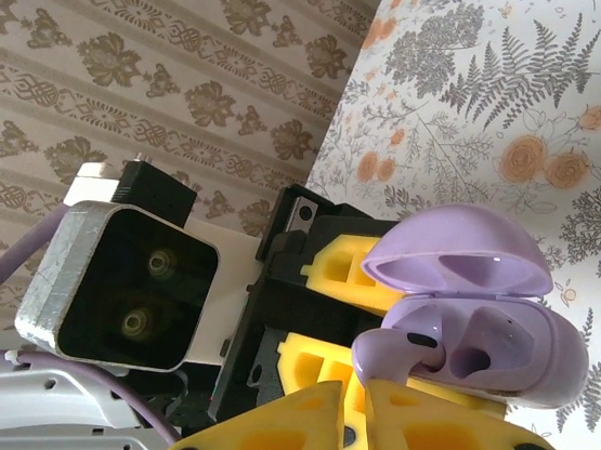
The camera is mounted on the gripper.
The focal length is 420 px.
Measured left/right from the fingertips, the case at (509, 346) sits 3.2 centimeters to the right.
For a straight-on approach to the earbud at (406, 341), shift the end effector 1.2 centimeters to the right and 1.0 centimeters up.
